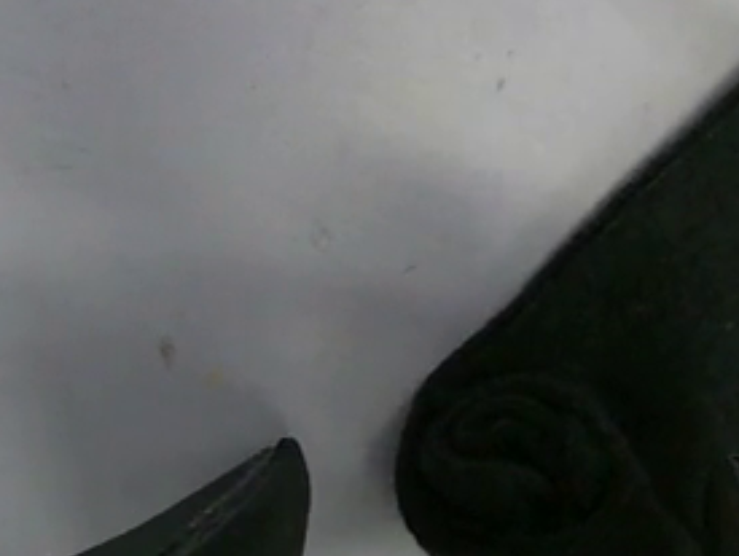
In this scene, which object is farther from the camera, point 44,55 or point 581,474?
point 581,474

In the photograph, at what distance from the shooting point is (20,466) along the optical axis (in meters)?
0.139

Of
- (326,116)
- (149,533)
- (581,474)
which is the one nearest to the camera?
(149,533)

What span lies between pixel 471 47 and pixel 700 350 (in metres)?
0.067

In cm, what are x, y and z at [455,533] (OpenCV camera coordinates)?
(1.3, 3.9, 15.8)

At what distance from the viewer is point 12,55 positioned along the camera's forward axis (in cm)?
11.9

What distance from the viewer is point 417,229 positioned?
146 mm

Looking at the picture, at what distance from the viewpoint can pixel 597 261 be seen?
15.7cm

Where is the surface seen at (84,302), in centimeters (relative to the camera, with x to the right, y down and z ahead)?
(-3.3, 0.3, 13.3)

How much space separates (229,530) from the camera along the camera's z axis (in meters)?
0.118

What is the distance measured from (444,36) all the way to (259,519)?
64mm

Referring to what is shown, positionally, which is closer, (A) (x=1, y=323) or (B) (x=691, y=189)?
(A) (x=1, y=323)

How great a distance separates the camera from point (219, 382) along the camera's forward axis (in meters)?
0.144

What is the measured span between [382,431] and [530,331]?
0.088 ft

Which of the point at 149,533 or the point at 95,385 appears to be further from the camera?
the point at 95,385

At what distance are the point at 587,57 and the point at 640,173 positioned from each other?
22mm

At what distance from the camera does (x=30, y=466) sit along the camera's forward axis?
14.0 centimetres

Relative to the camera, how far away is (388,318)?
0.150 metres

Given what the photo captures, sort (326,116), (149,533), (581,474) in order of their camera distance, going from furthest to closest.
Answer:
(581,474) > (326,116) > (149,533)

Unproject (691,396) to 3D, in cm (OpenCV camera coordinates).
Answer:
(5.5, 2.0, 17.2)

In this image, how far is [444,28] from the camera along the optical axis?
0.135 m

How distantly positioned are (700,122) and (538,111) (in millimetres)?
29

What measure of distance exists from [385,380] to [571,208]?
37mm
